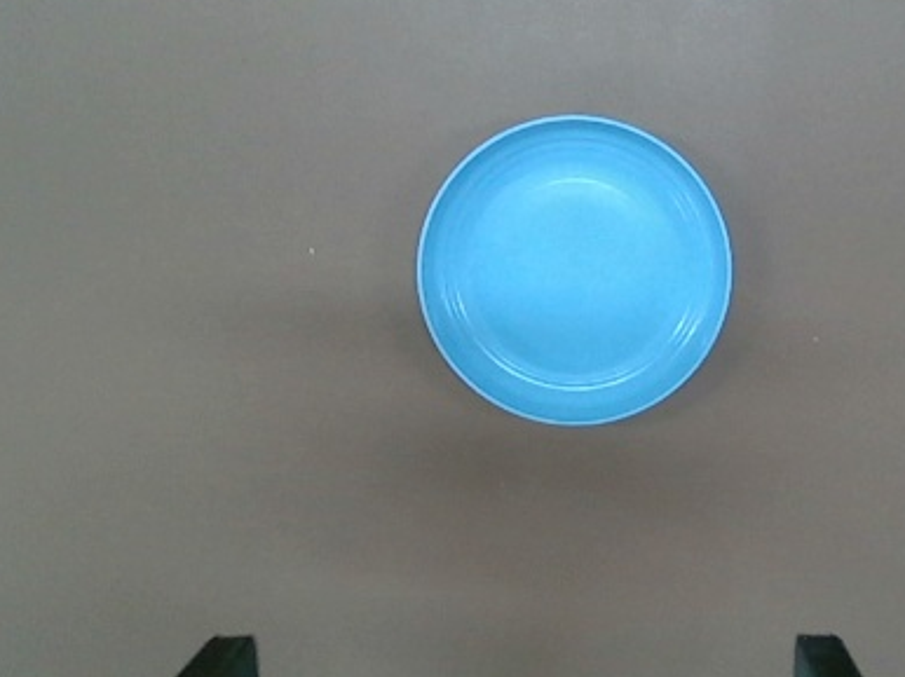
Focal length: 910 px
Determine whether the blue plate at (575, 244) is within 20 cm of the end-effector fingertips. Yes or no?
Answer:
No.
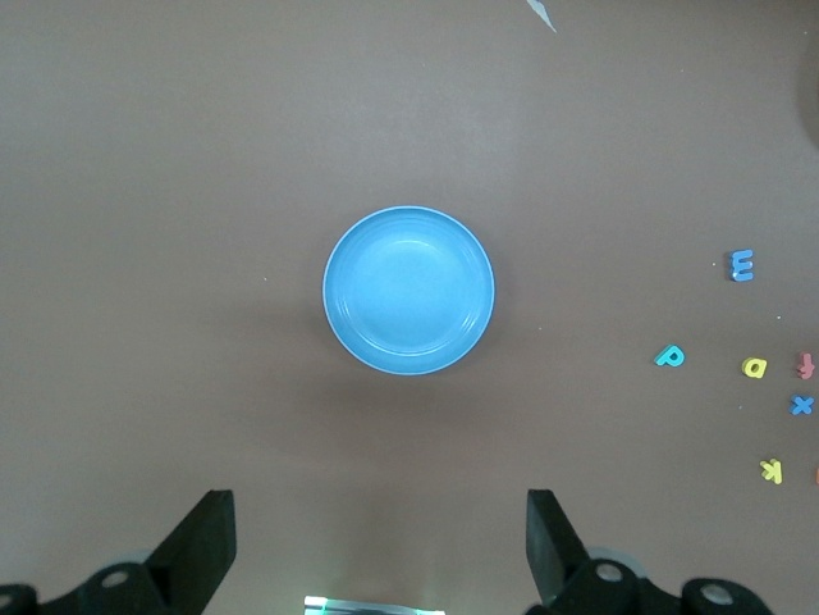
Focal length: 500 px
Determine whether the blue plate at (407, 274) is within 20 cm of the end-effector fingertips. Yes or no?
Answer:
No.
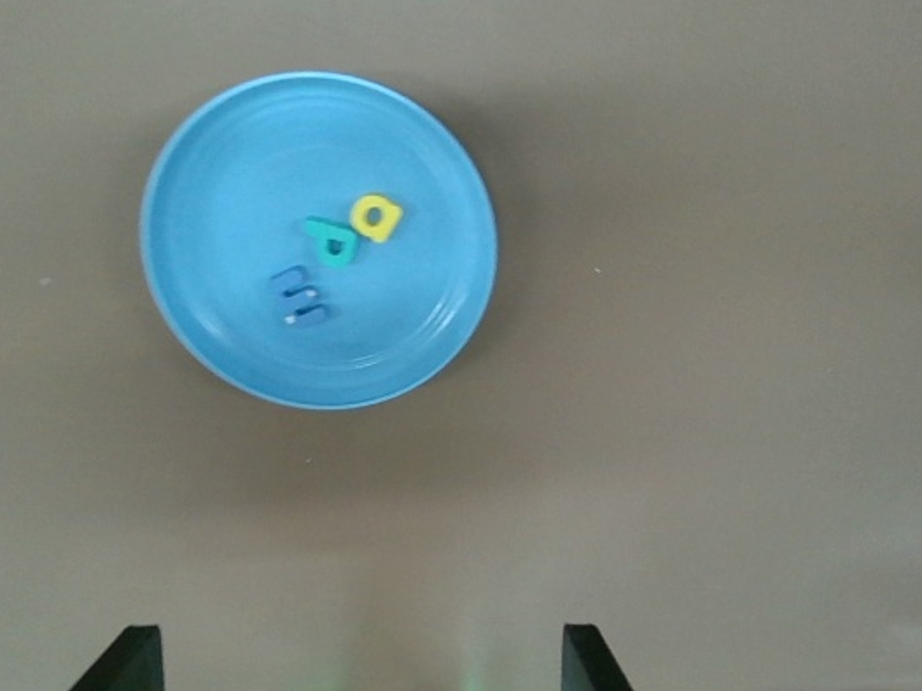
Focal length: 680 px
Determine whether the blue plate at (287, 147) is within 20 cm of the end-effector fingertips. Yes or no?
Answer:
No.
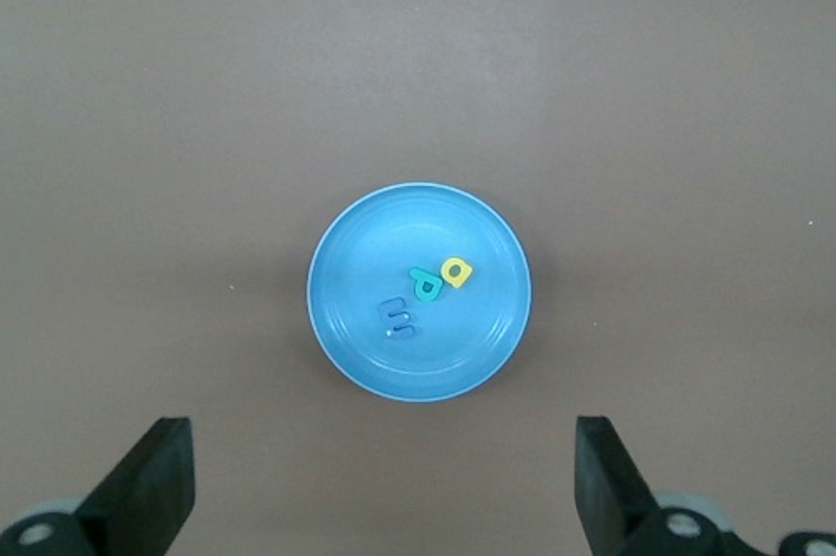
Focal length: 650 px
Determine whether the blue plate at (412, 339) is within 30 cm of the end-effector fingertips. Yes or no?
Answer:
No.
